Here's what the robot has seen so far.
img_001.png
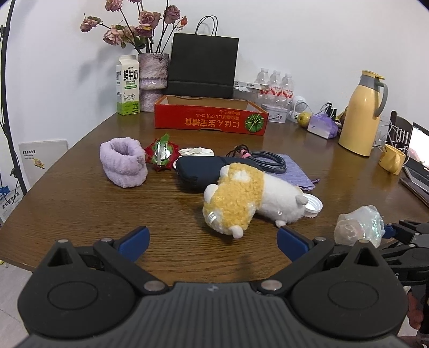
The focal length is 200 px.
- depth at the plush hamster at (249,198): 21.7 centimeters
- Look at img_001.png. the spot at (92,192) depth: 26.5 centimeters
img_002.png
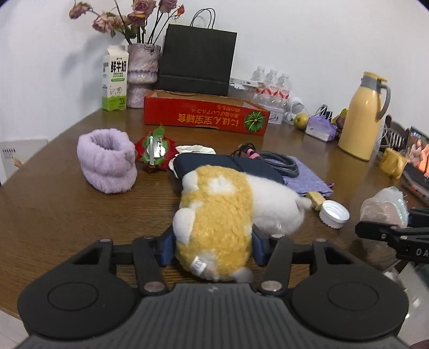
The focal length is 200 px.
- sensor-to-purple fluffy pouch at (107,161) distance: 18.7 centimeters
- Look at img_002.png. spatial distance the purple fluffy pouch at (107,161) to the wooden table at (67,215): 7.2 centimeters
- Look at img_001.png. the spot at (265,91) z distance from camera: 81.0 centimeters
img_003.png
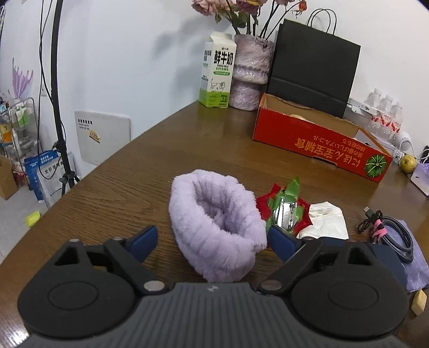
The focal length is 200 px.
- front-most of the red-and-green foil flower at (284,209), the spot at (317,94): the red-and-green foil flower at (284,209)
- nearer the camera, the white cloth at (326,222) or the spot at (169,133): the white cloth at (326,222)
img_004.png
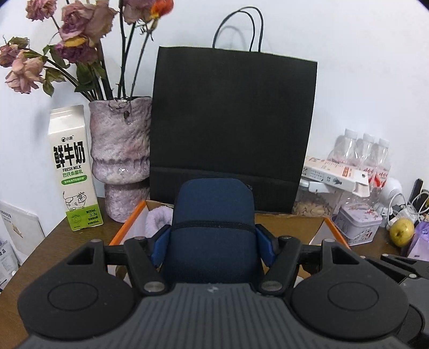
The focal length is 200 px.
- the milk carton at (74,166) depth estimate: 29.0 centimeters
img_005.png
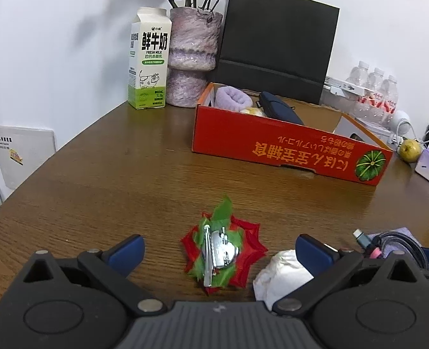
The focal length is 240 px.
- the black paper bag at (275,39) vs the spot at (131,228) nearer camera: the spot at (131,228)
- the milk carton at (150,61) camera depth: 45.8 centimeters
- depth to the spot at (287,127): 31.3 centimeters
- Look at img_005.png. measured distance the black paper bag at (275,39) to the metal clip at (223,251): 49.3 centimeters
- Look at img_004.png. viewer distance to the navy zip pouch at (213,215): 14.2 centimeters
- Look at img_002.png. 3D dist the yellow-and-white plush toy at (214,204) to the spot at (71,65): 92.0 centimeters
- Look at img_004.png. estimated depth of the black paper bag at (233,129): 29.8 centimeters
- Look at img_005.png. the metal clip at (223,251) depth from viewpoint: 15.3 centimeters
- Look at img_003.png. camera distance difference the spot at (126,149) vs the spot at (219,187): 13.8 centimeters
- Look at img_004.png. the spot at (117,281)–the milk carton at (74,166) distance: 32.0 centimeters
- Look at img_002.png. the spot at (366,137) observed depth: 53.4 centimeters
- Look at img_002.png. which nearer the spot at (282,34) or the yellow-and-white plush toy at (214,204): the yellow-and-white plush toy at (214,204)
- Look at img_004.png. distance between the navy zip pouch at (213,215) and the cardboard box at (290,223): 23.2 centimeters
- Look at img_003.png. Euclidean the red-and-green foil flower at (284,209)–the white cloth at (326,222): 7.4 centimeters
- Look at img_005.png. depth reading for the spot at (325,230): 23.6 centimeters
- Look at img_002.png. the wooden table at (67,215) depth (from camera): 16.4 centimeters
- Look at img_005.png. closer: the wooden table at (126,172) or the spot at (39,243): the spot at (39,243)
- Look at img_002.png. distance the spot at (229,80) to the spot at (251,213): 68.6 centimeters
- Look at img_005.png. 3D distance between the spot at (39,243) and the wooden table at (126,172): 14.1 centimeters
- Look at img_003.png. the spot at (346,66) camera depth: 42.9 centimeters
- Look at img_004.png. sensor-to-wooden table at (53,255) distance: 25.4 centimeters
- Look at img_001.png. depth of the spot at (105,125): 56.6 centimeters
